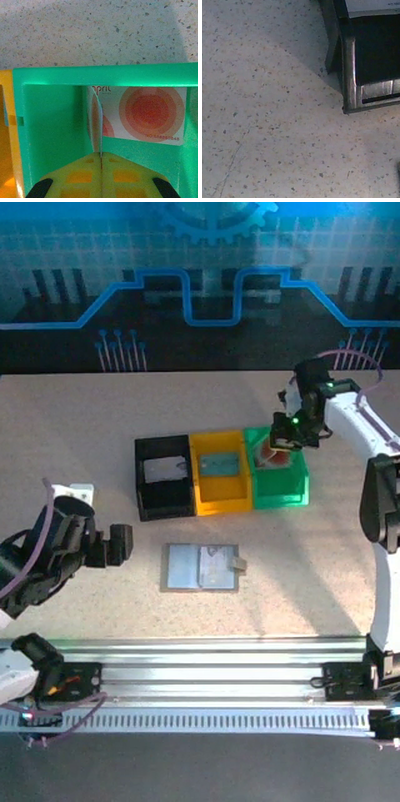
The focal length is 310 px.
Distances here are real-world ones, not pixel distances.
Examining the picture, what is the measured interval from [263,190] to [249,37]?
0.155 m

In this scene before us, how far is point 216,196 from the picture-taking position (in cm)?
26.1

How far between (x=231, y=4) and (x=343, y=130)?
177 millimetres

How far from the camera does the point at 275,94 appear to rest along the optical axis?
0.302 metres

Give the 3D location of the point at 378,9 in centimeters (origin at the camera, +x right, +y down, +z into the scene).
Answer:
(8.2, -9.4, 33.4)

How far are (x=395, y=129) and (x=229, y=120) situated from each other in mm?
157

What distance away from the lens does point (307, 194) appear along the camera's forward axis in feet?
0.870

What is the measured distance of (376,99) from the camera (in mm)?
269

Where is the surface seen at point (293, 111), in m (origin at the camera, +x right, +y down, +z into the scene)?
(-0.007, 0.013, 0.296)

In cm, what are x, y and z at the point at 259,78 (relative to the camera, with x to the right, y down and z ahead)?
(-3.9, -1.9, 30.8)

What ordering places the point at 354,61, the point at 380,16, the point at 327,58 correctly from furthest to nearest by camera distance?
the point at 380,16
the point at 327,58
the point at 354,61

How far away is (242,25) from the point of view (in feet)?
1.089

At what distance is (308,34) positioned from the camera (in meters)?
0.331

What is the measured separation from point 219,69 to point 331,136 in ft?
0.412

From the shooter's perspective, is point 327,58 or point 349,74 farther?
point 327,58

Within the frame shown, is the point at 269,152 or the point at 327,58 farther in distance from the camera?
the point at 327,58

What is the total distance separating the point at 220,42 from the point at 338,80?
0.402ft

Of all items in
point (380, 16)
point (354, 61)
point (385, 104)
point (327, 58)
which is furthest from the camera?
point (380, 16)

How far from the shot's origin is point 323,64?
0.318 meters

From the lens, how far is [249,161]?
10.81 inches

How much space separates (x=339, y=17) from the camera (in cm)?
24.5

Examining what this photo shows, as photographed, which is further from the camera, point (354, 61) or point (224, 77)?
point (224, 77)

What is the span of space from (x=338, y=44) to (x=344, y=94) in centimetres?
4.2
